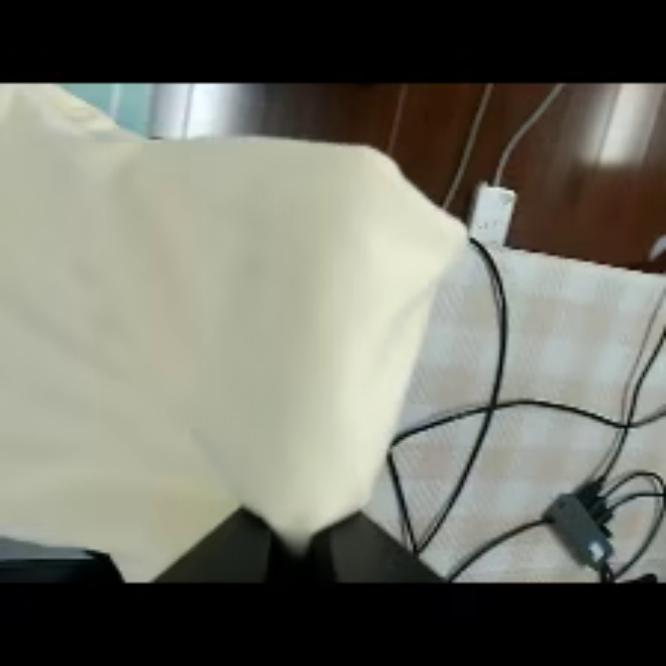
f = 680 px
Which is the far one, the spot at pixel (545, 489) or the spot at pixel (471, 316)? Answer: Probably the spot at pixel (545, 489).
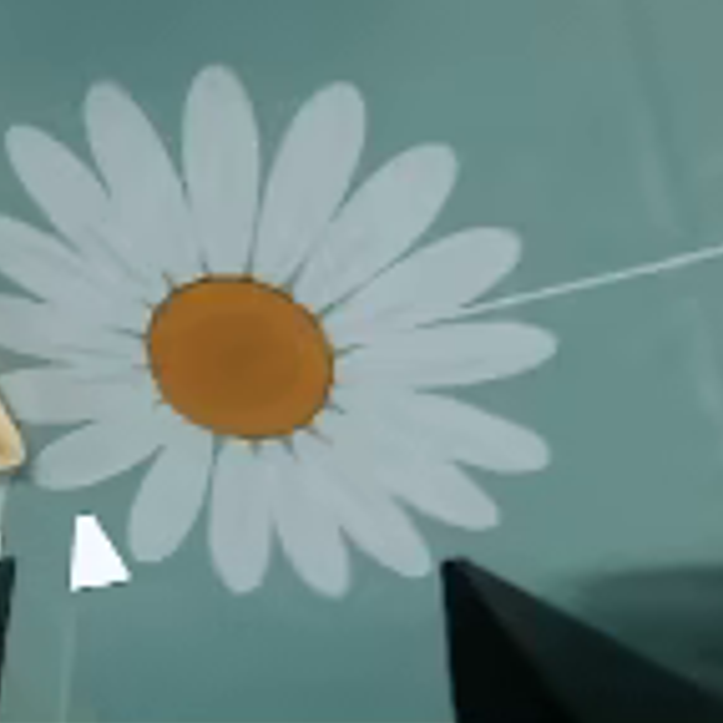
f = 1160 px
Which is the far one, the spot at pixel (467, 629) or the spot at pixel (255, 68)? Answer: Probably the spot at pixel (255, 68).
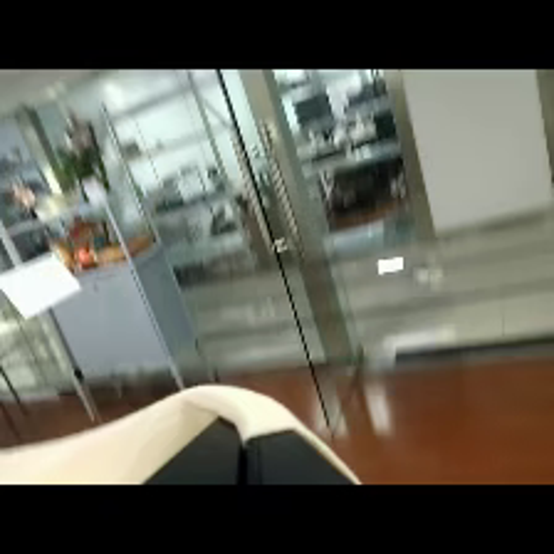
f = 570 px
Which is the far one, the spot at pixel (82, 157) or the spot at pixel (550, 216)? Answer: Probably the spot at pixel (82, 157).
